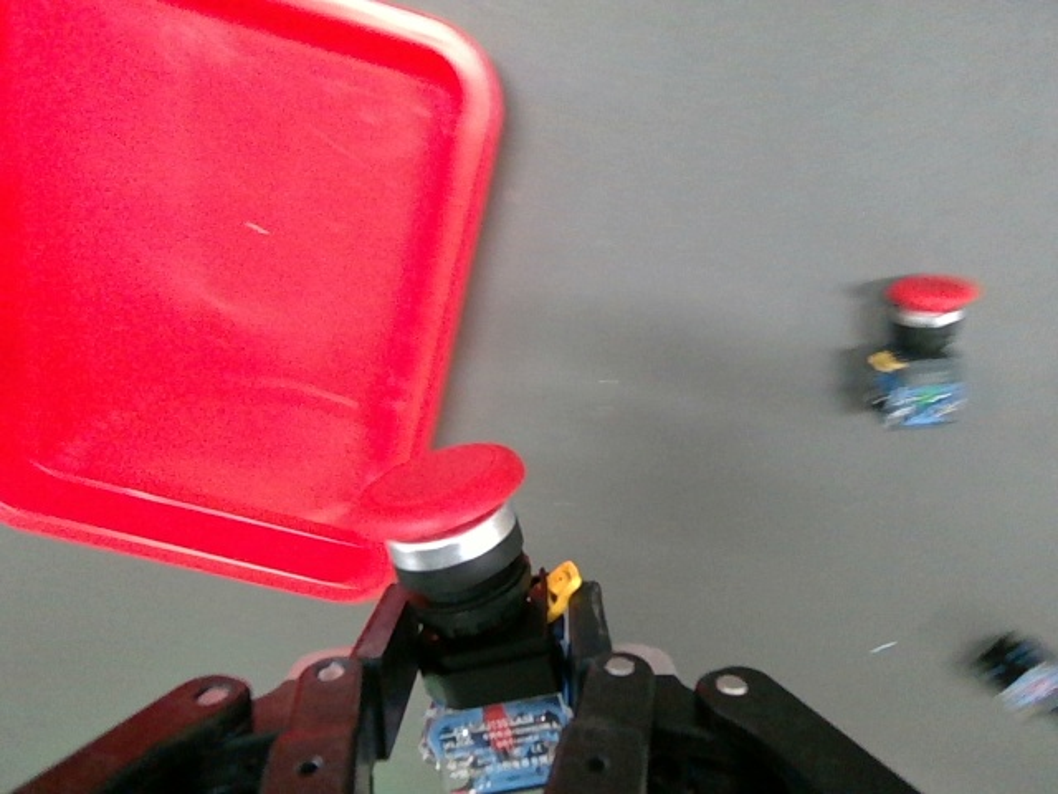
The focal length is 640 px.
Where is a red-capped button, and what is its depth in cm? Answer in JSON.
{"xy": [424, 500], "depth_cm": 13.4}
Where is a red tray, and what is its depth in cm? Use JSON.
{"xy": [243, 186], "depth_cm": 33.1}
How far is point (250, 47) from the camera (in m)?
0.306
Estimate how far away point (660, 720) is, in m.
0.108
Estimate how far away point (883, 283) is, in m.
0.343
